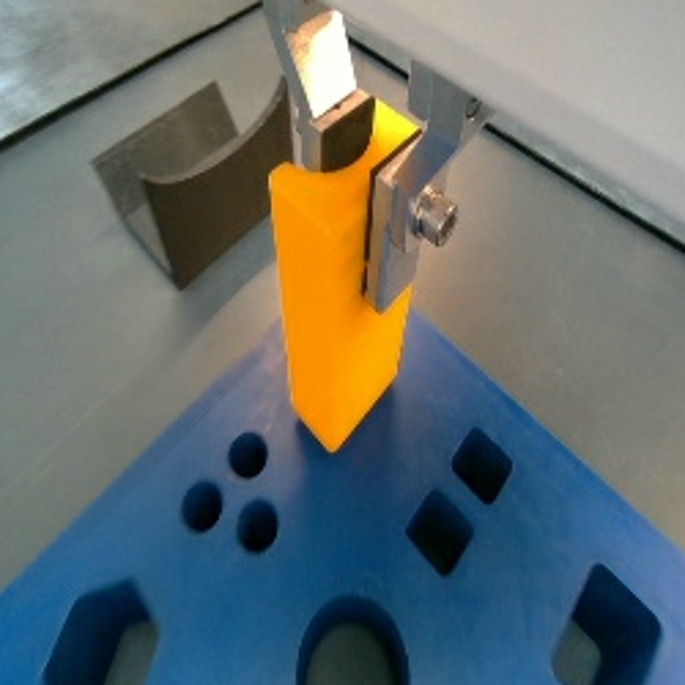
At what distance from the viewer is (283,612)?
170 millimetres

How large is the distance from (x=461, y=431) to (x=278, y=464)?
0.088 metres

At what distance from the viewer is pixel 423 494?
0.193 m

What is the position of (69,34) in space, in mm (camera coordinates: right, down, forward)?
(-262, -223, 405)

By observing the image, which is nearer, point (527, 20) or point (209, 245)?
point (527, 20)

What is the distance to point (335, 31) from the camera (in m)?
0.120

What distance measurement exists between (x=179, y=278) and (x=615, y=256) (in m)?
0.330

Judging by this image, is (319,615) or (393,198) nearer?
(393,198)

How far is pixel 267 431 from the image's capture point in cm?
20.7

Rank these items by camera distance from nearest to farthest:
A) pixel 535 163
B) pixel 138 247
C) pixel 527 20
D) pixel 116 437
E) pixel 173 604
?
pixel 527 20 → pixel 173 604 → pixel 116 437 → pixel 138 247 → pixel 535 163

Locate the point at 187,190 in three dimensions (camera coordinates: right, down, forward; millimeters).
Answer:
(-102, -75, 281)

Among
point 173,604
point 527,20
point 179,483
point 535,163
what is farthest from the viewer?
point 535,163

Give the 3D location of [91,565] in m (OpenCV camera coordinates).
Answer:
(-0.105, 0.071, 0.176)

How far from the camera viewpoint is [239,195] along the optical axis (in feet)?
1.045

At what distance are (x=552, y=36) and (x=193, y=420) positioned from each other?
19.0cm

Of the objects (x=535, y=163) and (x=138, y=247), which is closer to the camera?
(x=138, y=247)

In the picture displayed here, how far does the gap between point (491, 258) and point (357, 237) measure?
0.230 m

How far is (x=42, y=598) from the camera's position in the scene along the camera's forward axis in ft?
0.559

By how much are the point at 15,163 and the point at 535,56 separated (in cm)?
46.5

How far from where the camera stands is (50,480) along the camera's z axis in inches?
9.66

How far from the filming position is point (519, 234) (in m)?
0.344

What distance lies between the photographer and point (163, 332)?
0.971 feet

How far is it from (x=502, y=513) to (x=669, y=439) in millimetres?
149
